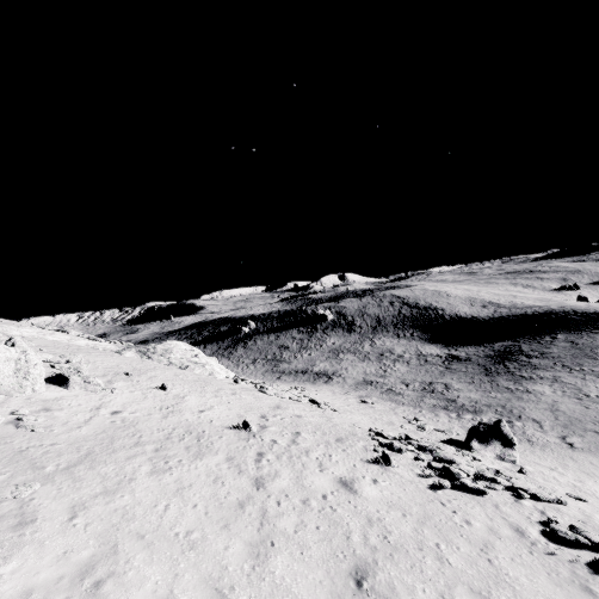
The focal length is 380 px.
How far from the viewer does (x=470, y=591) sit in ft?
30.9

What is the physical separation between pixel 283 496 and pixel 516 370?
47.6 m

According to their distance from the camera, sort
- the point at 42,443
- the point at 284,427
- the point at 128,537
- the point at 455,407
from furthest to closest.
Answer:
the point at 455,407 > the point at 284,427 > the point at 42,443 > the point at 128,537

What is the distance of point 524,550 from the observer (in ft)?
37.1

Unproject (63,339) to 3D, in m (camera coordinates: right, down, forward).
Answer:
(-20.59, 3.40, 35.42)

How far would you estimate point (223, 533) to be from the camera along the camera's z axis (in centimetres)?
1087

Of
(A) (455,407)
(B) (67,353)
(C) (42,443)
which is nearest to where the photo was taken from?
(C) (42,443)

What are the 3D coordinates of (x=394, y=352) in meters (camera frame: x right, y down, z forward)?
(19.16, 10.46, 76.07)

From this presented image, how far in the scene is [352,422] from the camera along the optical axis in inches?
1030

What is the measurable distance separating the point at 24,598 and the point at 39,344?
27.5m

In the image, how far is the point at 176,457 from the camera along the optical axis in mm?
15148

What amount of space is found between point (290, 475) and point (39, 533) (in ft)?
24.8

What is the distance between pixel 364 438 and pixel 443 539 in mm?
10110

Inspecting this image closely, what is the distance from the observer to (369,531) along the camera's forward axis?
11.6 metres

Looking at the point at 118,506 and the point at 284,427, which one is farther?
the point at 284,427

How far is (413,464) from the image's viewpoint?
58.2 ft

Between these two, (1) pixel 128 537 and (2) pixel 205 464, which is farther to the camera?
(2) pixel 205 464

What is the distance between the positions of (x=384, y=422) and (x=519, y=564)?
20.3m

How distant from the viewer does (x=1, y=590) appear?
26.9 feet

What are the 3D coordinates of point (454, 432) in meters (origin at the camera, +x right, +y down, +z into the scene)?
(12.07, 10.24, 29.79)

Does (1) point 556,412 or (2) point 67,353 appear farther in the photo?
(1) point 556,412

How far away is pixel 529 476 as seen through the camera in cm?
2068

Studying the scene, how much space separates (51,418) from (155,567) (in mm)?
10469
